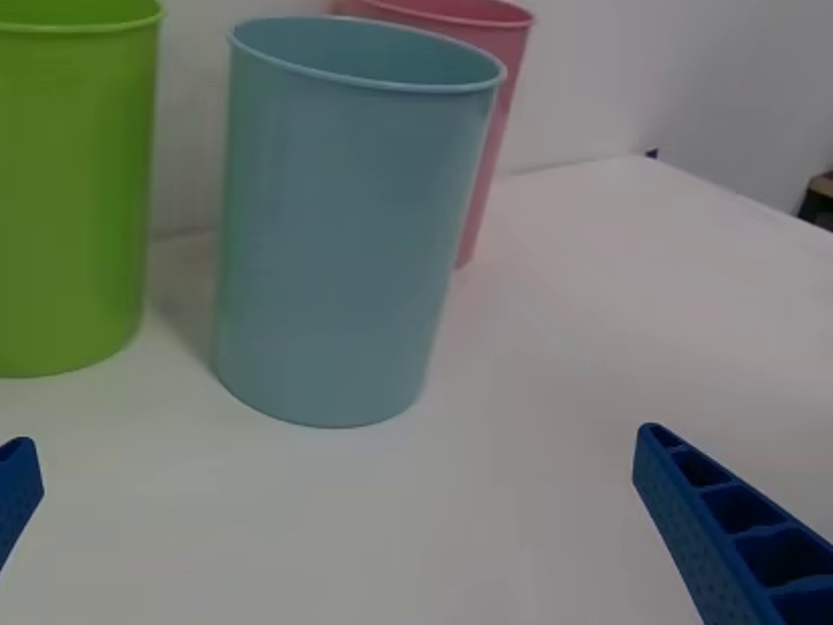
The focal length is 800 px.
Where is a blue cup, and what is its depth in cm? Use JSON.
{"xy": [346, 193], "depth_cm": 42.4}
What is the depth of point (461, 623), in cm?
37.0
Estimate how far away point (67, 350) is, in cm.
50.4
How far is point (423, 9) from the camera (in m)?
0.728
